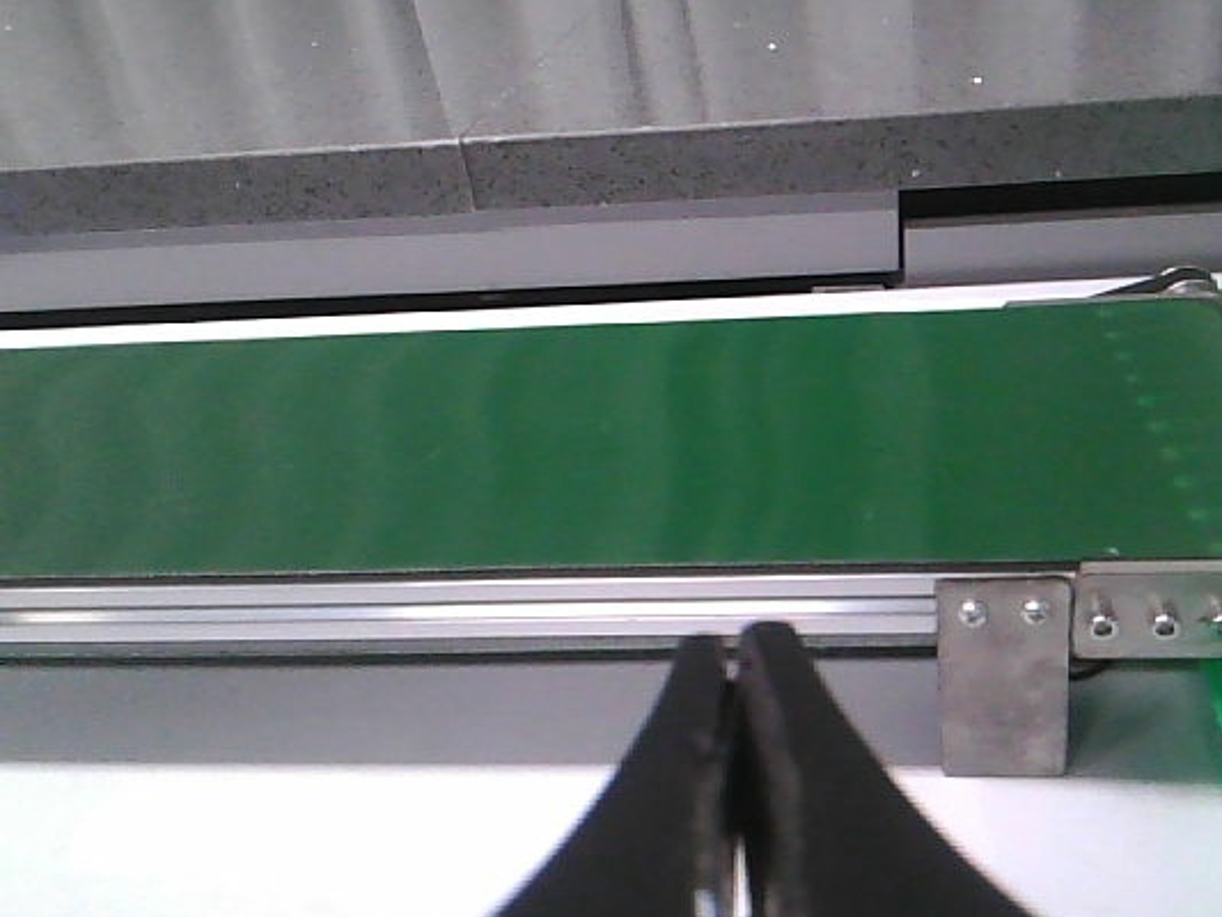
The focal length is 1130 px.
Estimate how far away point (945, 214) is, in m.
0.59
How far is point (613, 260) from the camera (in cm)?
61.2
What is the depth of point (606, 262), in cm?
61.3
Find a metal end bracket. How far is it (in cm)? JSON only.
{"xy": [1009, 672], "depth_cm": 29.6}
